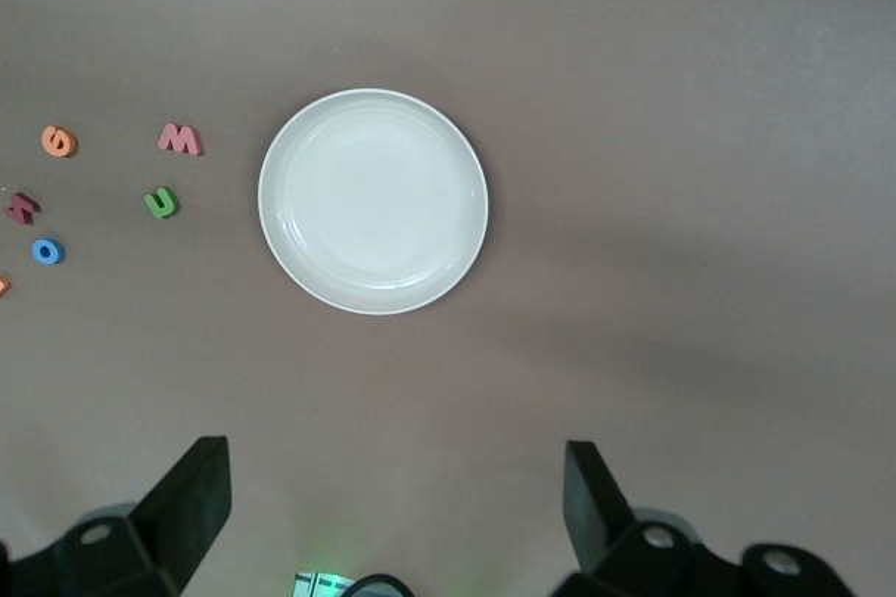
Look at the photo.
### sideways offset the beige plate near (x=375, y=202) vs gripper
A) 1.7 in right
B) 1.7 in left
B

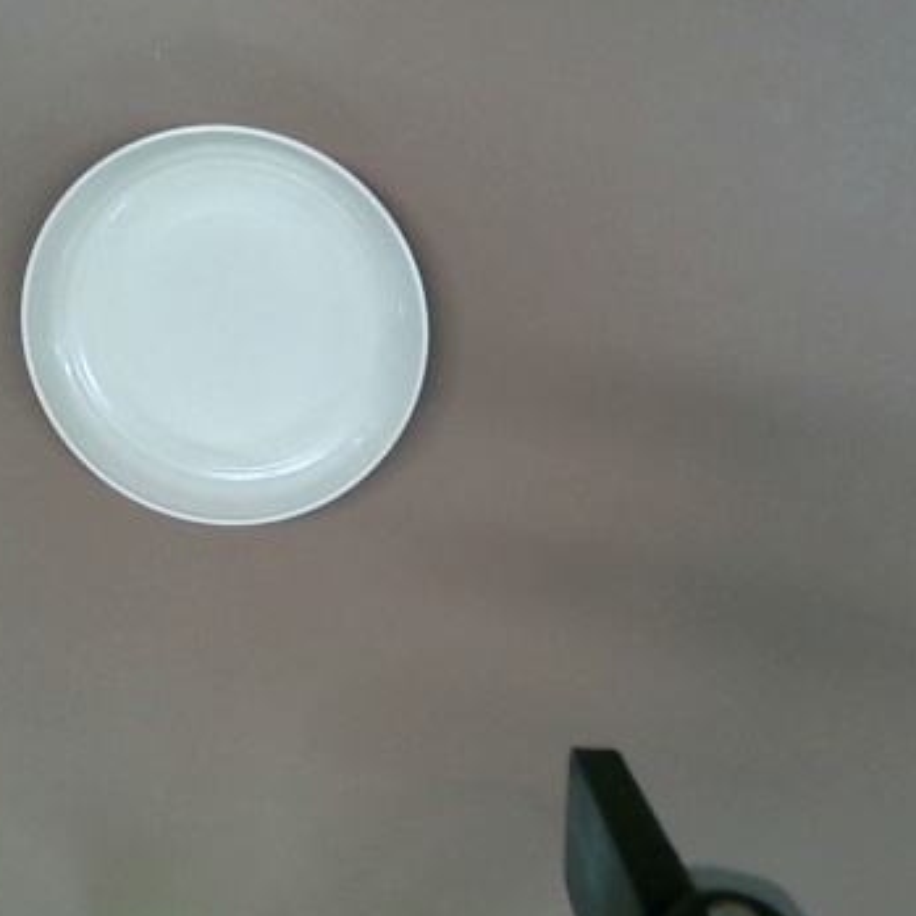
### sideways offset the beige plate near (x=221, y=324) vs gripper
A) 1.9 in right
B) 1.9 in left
B

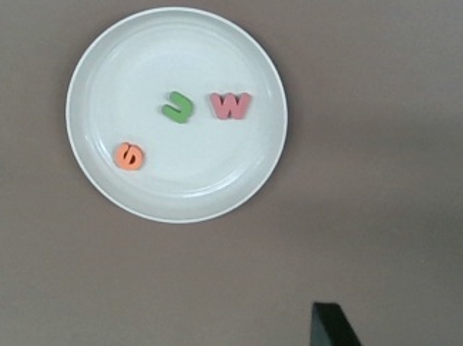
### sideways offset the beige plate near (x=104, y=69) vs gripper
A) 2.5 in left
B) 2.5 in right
A

